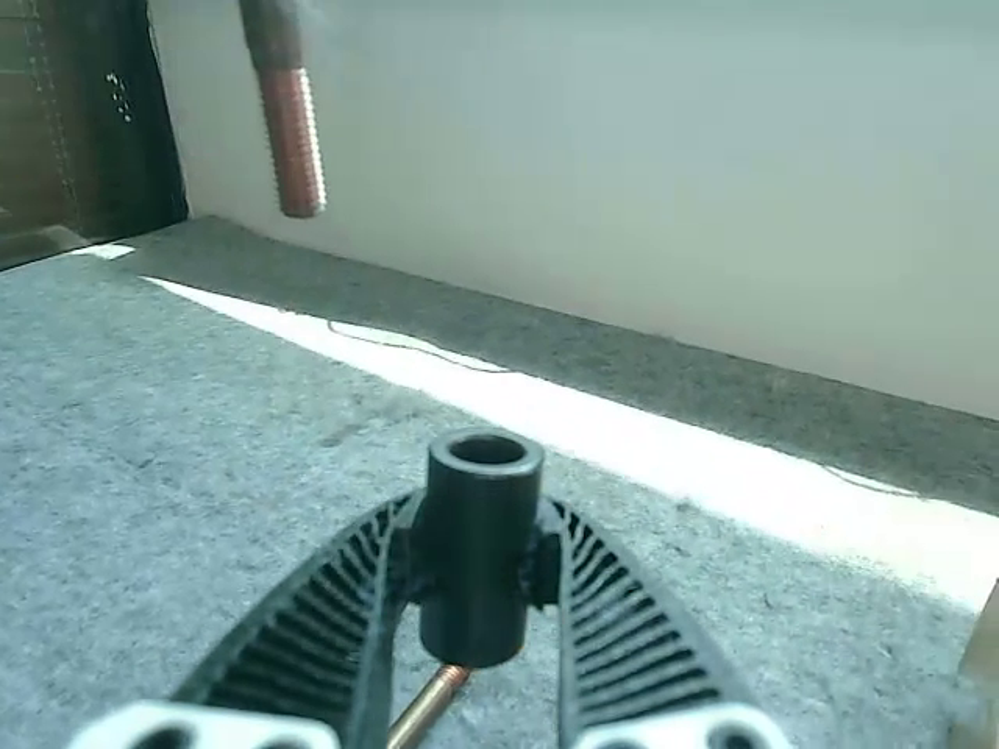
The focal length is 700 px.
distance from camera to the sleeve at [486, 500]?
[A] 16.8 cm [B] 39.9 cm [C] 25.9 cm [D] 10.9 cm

[D] 10.9 cm

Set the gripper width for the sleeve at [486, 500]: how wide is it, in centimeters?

1.9 cm

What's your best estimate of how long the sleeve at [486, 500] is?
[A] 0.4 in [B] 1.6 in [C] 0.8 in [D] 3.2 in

[B] 1.6 in

